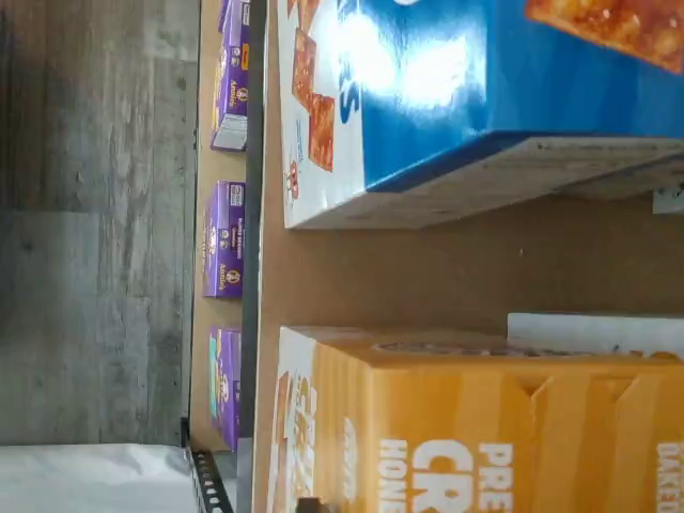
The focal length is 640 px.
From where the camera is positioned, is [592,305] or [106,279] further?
[106,279]

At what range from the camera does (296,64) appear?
27.9cm

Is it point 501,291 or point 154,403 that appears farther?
point 154,403

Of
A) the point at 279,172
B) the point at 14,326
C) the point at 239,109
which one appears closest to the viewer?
the point at 279,172

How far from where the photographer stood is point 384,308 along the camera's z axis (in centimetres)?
33.6

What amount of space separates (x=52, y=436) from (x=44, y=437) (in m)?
0.011

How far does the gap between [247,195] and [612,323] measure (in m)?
0.208

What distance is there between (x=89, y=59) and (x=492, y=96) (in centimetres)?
100.0

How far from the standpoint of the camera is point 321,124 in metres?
0.245

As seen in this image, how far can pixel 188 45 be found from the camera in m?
1.027

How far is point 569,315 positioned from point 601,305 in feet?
0.268

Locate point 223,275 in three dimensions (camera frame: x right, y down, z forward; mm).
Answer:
(-149, 8, 756)

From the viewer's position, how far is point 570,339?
300mm

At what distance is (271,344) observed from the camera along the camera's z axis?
31.8 centimetres

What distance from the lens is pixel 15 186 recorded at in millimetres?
945

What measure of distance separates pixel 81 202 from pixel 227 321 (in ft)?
0.924

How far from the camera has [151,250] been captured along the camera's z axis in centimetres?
99.4

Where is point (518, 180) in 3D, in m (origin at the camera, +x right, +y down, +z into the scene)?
(0.048, -0.025, 0.183)

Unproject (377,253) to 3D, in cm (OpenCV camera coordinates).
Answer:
(1.4, -0.8, 33.6)

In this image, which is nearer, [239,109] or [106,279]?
[239,109]

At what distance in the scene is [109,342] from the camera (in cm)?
97.1

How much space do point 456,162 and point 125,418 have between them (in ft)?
3.056

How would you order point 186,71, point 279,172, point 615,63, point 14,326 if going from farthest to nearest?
point 186,71 > point 14,326 > point 279,172 > point 615,63
